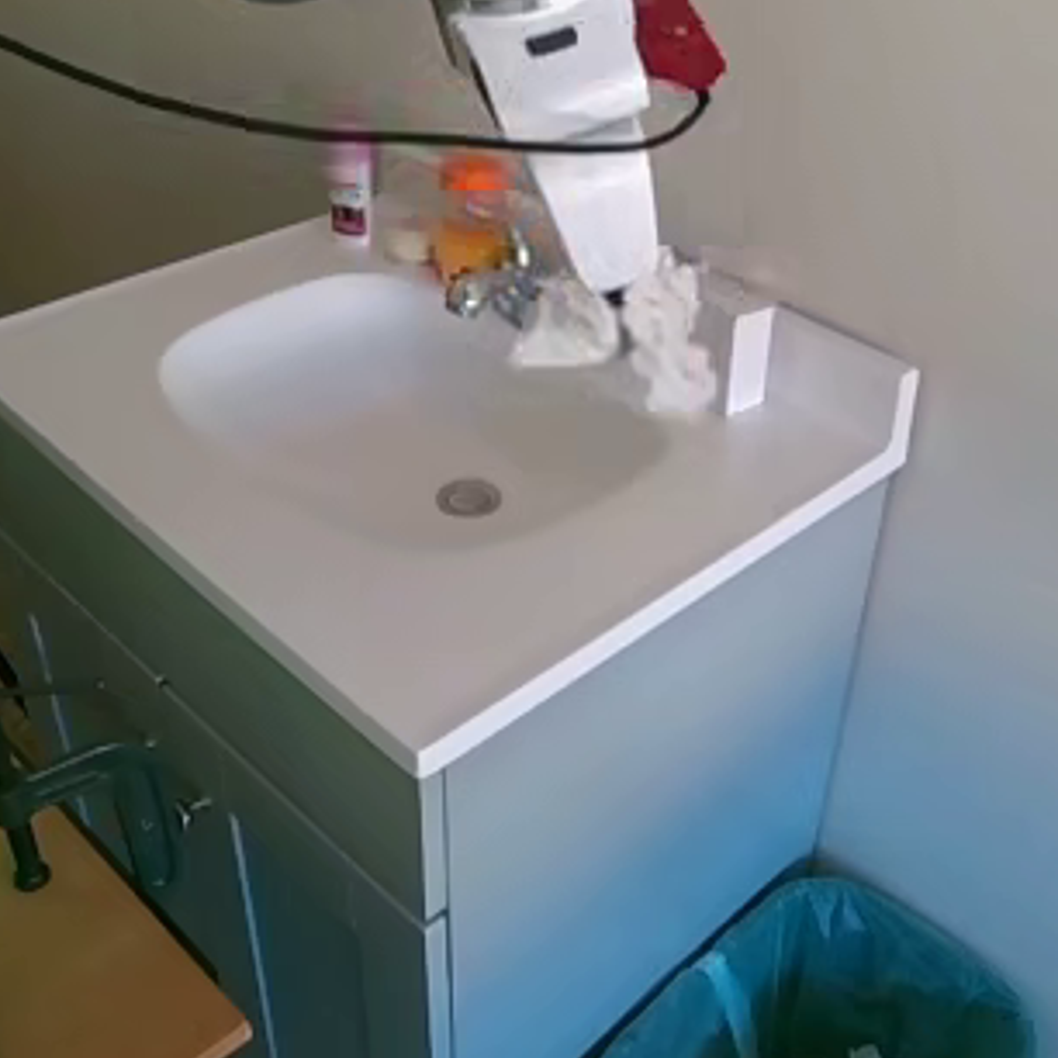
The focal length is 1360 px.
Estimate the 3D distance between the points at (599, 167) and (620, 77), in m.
0.039
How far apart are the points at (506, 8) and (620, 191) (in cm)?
9.1
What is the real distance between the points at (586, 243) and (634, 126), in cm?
5.7
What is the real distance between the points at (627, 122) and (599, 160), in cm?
2.0
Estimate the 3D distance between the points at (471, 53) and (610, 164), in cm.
7.8
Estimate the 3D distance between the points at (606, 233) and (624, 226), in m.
0.008
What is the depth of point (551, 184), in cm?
58.5
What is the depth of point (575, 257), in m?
0.610
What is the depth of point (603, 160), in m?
0.582
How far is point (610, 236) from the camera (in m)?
0.606
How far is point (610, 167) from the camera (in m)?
0.584
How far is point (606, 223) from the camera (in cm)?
60.0
